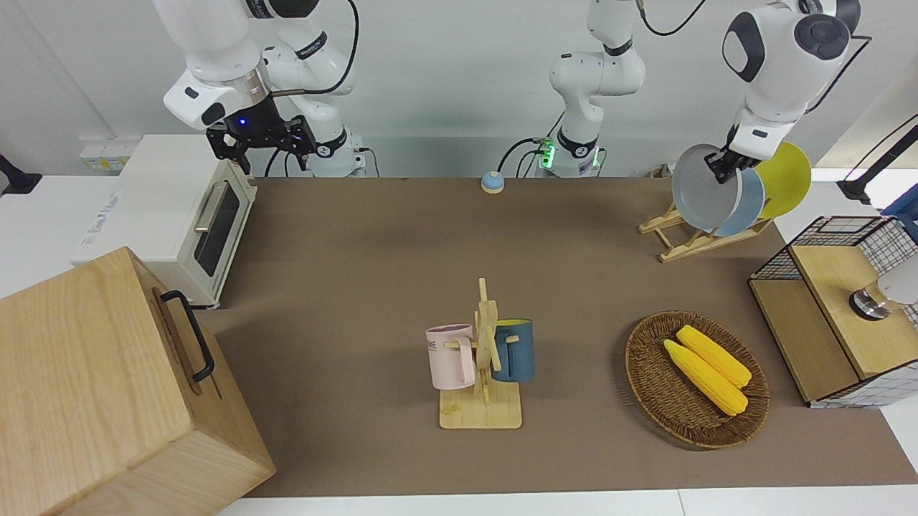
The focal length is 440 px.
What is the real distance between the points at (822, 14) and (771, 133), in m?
0.169
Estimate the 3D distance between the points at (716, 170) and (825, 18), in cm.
30.2
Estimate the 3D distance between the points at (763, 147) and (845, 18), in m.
0.202
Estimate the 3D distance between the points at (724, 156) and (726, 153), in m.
0.006
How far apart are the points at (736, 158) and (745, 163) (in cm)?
3.9
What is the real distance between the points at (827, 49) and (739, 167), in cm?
29.7
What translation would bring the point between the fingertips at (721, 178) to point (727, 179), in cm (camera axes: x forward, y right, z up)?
-1.0, 0.6, -0.3
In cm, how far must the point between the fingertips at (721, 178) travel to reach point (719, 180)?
2.0
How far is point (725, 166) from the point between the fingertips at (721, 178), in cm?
5.1
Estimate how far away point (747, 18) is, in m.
0.664
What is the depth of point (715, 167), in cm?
83.5
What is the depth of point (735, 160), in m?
0.823
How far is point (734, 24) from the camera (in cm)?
68.0
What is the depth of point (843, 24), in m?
0.589
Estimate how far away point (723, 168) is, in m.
0.866
